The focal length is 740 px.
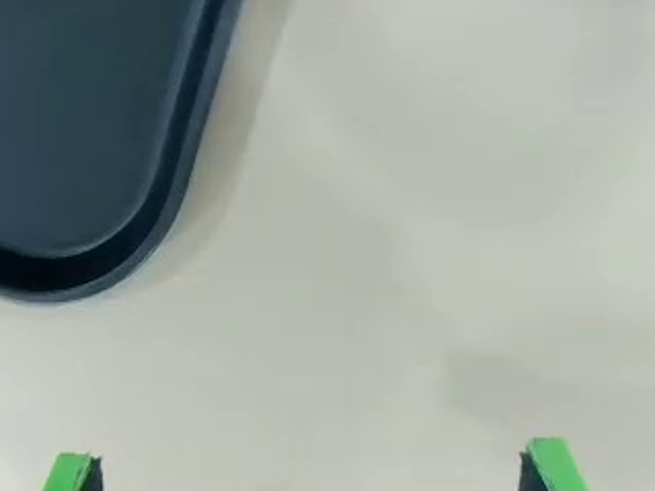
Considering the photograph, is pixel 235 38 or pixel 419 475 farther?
pixel 419 475

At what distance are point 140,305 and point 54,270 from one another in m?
0.03

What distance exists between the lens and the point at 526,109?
0.23 m

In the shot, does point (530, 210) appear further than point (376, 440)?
No

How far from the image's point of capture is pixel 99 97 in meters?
0.24

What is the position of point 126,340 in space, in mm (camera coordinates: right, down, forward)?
(-73, 34, 261)

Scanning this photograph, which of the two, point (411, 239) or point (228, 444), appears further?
point (228, 444)

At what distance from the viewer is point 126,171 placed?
0.793ft

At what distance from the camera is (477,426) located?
10.17 inches

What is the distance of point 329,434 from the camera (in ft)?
0.86

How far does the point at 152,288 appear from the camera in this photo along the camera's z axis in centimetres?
25.4

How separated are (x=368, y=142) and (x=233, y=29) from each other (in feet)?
0.18

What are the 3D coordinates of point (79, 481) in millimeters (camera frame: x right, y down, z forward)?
(-44, 42, 122)

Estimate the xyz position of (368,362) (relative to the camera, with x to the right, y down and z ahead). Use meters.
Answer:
(0.014, 0.040, 0.255)

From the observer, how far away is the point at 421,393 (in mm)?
257

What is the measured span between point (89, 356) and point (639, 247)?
20.0cm

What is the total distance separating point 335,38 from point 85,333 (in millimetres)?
138

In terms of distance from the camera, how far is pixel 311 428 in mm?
263

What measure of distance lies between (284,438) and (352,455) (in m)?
0.03

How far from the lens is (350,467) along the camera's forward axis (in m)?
0.27

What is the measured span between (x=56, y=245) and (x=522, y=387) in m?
0.17
